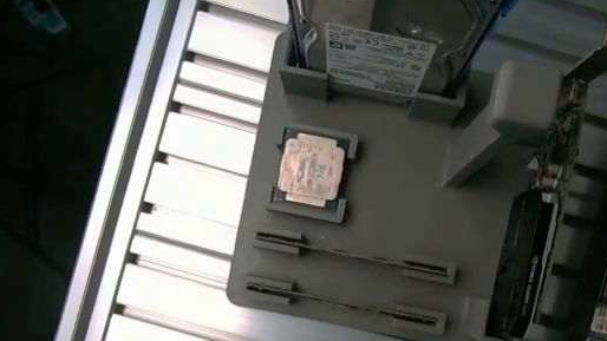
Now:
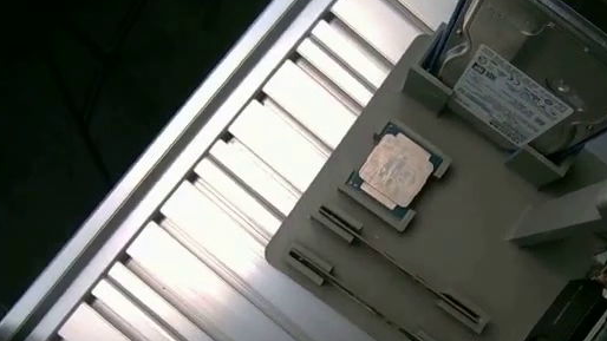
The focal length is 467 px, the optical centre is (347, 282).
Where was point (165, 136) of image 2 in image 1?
[91, 232]
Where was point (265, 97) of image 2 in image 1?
[165, 156]
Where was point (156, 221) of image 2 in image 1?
[118, 312]
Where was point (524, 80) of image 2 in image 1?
[380, 38]
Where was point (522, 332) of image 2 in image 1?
[494, 263]
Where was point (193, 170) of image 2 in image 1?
[130, 251]
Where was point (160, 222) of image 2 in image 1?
[122, 312]
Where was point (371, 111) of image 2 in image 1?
[265, 125]
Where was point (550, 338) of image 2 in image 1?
[516, 260]
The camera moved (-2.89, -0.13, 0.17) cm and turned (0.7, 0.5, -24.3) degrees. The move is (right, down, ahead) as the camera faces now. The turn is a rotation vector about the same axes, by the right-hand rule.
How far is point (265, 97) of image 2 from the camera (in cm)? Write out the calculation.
Same point in image 1: (165, 156)
Lens distortion: small
Without the rotation = (165, 156) rotated by (-0.7, -0.5, 24.3) degrees = (228, 97)
Disparity in x = 228 - 265 = -37 px
Pixels from centre = 228 - 347 = -119 px
Depth = (focal length * move right - pixels from centre * move ahead) / disparity = (467 * (-2.89) - (-119) * 0.17) / (-37) = (-1349.63 - (-20.23)) / (-37) = -1329.4 / (-37) = 35.9 cm
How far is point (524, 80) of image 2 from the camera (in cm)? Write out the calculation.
Same point in image 1: (380, 38)
Lens distortion: small
Without the rotation = (380, 38) rotated by (-0.7, -0.5, 24.3) degrees = (471, 79)
Disparity in x = 471 - 524 = -53 px
Pixels from centre = 471 - 347 = 124 px
Depth = (focal length * move right - pixels from centre * move ahead) / disparity = (467 * (-2.89) - 124 * 0.17) / (-53) = (-1349.63 - 21.08) / (-53) = -1370.71 / (-53) = 25.9 cm
